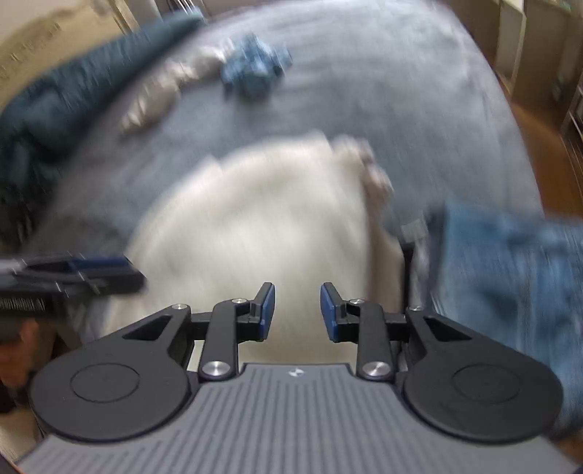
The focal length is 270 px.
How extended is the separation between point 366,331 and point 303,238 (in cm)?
14.8

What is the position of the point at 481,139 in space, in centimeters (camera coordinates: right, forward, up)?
(33.0, 37.3, 15.7)

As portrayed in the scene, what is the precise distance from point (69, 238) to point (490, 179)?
3.222 feet

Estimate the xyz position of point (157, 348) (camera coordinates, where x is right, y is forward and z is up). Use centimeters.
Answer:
(-3.9, 6.3, -3.4)

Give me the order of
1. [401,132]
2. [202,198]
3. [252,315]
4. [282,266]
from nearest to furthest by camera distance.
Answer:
[252,315]
[282,266]
[202,198]
[401,132]

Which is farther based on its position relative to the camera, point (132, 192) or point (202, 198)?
point (132, 192)

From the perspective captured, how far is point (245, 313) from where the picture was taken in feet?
0.325

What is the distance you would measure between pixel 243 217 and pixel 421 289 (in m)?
0.182

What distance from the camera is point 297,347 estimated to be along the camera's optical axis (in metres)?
0.162

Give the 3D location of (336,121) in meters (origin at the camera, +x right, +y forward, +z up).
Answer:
(0.077, 0.462, 0.195)

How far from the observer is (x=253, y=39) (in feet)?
2.617

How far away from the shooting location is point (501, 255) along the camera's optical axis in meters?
0.195

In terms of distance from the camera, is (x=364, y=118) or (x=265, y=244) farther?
(x=364, y=118)

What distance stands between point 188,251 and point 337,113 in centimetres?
38.2

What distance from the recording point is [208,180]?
0.270 meters

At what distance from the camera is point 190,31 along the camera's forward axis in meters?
1.167

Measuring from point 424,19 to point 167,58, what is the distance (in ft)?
3.914

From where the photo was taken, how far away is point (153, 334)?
78mm

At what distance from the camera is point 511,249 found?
0.624 feet

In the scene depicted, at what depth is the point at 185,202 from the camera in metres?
0.257

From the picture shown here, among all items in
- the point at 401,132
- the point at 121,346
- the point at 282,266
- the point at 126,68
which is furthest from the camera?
the point at 126,68

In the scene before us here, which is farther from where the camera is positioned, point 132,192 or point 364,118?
point 132,192

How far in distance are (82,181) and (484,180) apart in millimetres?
1080
